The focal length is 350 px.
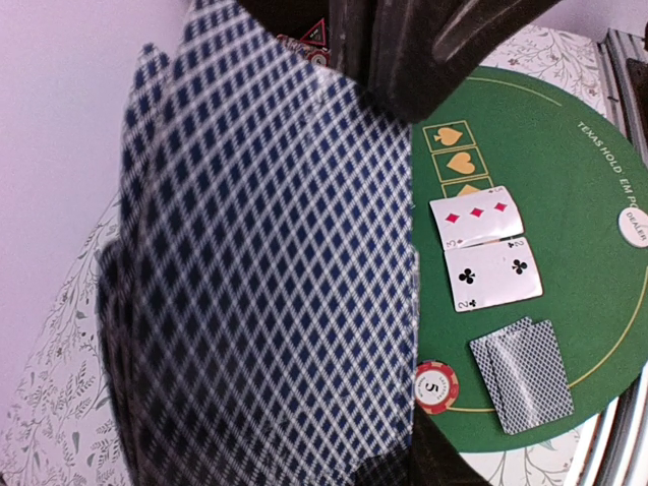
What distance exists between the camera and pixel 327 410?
65 mm

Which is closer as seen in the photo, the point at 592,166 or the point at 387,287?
the point at 387,287

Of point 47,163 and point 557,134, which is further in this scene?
point 47,163

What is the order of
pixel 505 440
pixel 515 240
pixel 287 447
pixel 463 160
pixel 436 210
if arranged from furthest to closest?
1. pixel 463 160
2. pixel 436 210
3. pixel 515 240
4. pixel 505 440
5. pixel 287 447

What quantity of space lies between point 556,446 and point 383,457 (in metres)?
0.25

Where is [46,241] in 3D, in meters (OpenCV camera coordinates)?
(-0.438, -0.001, 0.427)

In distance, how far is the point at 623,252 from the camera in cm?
25.5

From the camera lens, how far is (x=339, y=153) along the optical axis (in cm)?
6.5

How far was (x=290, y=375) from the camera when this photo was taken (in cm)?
6.2

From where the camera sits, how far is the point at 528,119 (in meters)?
0.36

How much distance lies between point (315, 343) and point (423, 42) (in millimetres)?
64

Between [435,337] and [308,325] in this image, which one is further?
[435,337]

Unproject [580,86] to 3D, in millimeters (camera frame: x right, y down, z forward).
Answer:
(366, -221, 366)

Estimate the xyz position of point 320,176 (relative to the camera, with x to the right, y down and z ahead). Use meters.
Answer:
(-0.001, -0.012, 0.063)

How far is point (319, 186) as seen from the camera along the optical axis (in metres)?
0.06

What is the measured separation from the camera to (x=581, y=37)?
1.360 ft

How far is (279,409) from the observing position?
61 millimetres

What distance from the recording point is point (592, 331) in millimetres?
237

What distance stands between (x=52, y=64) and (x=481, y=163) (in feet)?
1.97

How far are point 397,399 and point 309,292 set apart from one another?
0.03 meters

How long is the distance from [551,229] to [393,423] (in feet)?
1.01

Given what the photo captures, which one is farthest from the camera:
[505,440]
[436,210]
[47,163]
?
[47,163]

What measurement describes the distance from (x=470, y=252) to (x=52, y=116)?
583 mm
